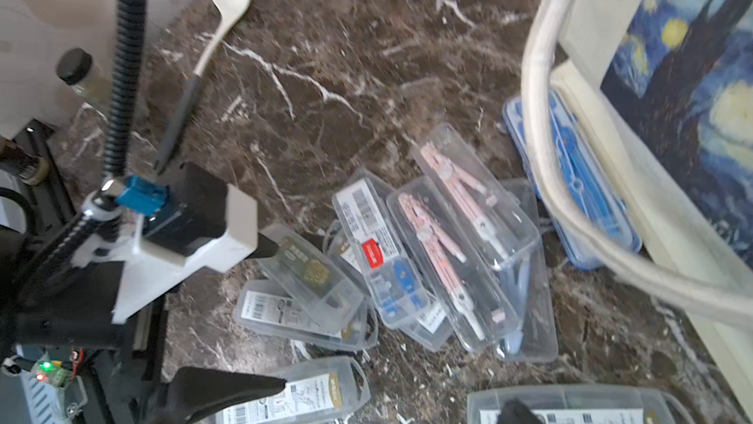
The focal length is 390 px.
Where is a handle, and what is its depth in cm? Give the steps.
Pixel: (191, 92)
Endpoints: (156, 173), (198, 73)
Span in pixels = √((198 − 156)² + (173 − 73)²) = 108 px
Physical span ≈ 13.5 cm
Distance from the camera = focal length × physical span ÷ span in pixels = 390 × 13.5 ÷ 108 = 48.8 cm
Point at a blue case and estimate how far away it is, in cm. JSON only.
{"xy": [590, 187], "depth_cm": 32.0}
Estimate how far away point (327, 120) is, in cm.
44.7
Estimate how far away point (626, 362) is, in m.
0.28
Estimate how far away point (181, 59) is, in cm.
56.8
